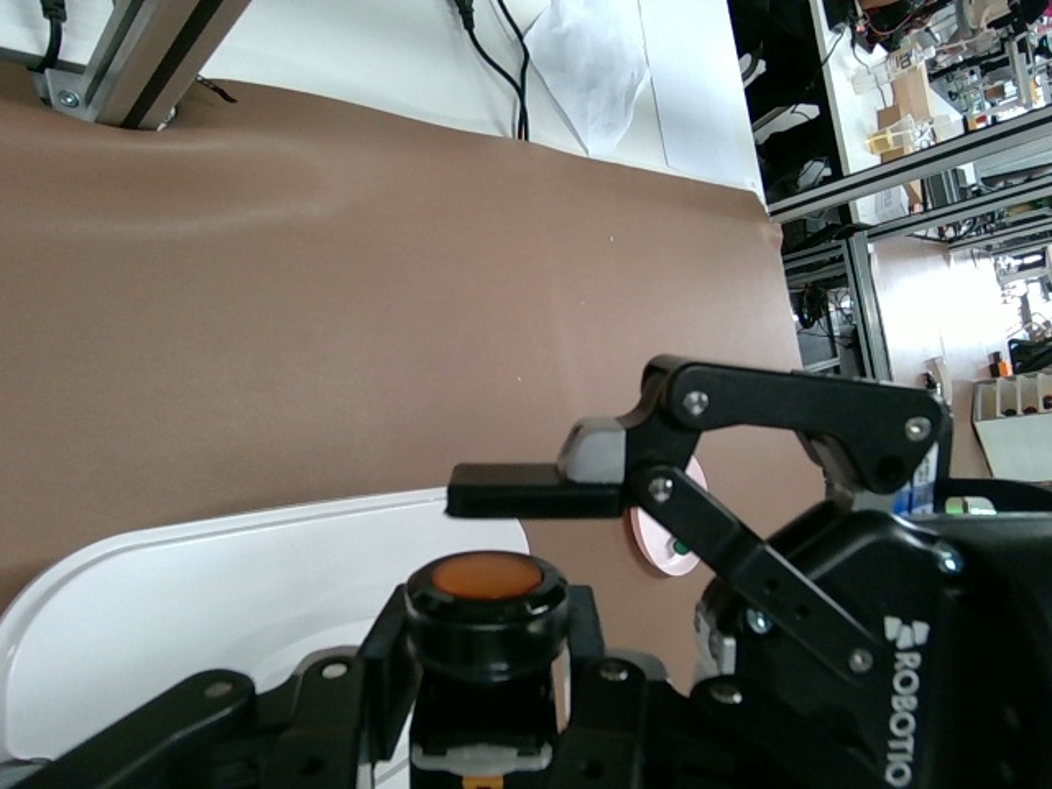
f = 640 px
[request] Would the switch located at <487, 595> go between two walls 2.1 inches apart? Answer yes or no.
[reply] Yes.
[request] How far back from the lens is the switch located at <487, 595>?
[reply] 5.2 inches.
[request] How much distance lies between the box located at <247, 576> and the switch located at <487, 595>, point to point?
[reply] 10.1 inches.
